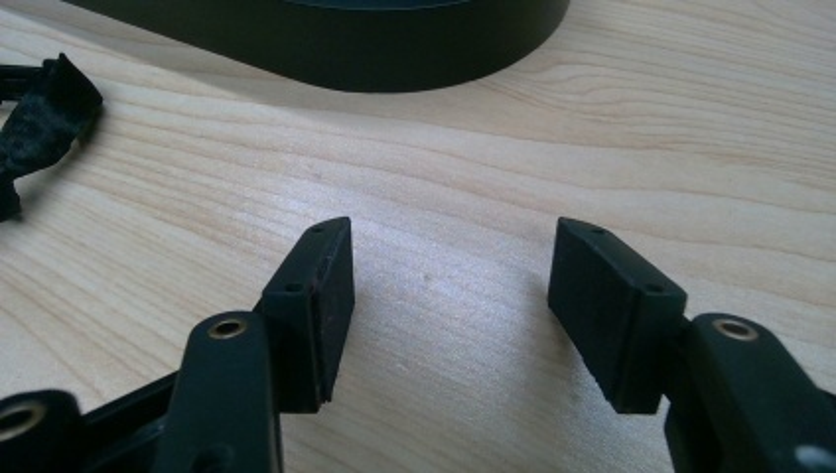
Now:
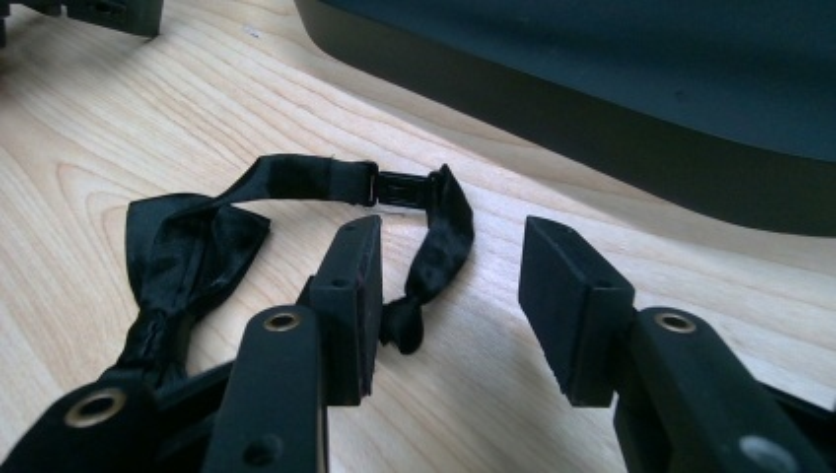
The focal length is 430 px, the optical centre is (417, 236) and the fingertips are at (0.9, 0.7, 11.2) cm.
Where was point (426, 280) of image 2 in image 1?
[14, 151]
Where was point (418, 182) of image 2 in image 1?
[34, 72]
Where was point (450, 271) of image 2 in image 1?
[49, 144]
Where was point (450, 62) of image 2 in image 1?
out of view
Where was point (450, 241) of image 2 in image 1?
[47, 115]
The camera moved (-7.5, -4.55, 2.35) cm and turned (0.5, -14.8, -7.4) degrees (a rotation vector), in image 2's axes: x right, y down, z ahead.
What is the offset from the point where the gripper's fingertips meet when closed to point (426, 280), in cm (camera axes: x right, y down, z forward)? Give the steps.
In image 1: (14, 151)
Lens distortion: small
With the camera's turn undone = (14, 151) rotated by (-0.5, 14.8, 7.4) degrees = (196, 133)
Disparity in x = 196 - 426 = -230 px
Pixels from centre = 196 - 417 = -221 px
Depth = (focal length · move right - pixels from centre · move ahead) / disparity = (430 · (-7.5) - (-221) · 2.35) / (-230) = (-3225 - (-519.35)) / (-230) = -2705.65 / (-230) = 11.8 cm
Right of the camera = (x - centre x) · depth / focal length = (426 - 417) · 11.8 / 430 = 0.2 cm
Down from the camera = (y - centre y) · depth / focal length = (280 - 236) · 11.8 / 430 = 1.2 cm
Offset = (right, down, depth) - fingertips = (0.2, 1.2, 11.8) - (0.9, 0.7, 11.2) = (-0.7, 0.5, 0.6) cm
Between the fingers? yes
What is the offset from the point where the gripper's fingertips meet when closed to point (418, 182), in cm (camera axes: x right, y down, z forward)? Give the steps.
In image 1: (34, 72)
Lens distortion: small
With the camera's turn undone = (34, 72) rotated by (-0.5, 14.8, 7.4) degrees = (218, 68)
Disparity in x = 218 - 418 = -200 px
Pixels from centre = 218 - 417 = -199 px
Depth = (focal length · move right - pixels from centre · move ahead) / disparity = (430 · (-7.5) - (-199) · 2.35) / (-200) = (-3225 - (-467.65)) / (-200) = -2757.35 / (-200) = 13.8 cm
Right of the camera = (x - centre x) · depth / focal length = (418 - 417) · 13.8 / 430 = 0.0 cm
Down from the camera = (y - centre y) · depth / focal length = (182 - 236) · 13.8 / 430 = -1.7 cm
Offset = (right, down, depth) - fingertips = (0.0, -1.7, 13.8) - (0.9, 0.7, 11.2) = (-0.9, -2.4, 2.6) cm
Between the fingers? no
